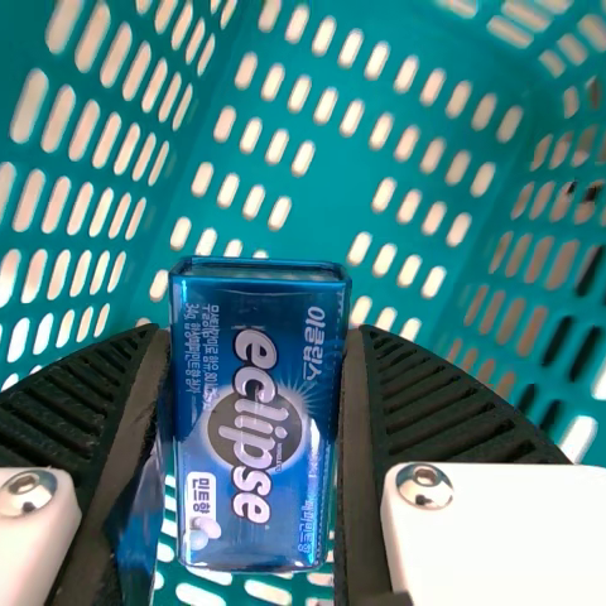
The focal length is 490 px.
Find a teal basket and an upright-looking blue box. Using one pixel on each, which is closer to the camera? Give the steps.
Teal basket: at (484, 154), depth: about 31.0 cm
Upright-looking blue box: at (259, 327), depth: about 10.9 cm
Depths: 10.9 < 31.0
Closer: upright-looking blue box
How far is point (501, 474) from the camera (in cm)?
6.9
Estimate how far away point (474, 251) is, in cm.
31.7
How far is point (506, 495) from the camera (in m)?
0.066
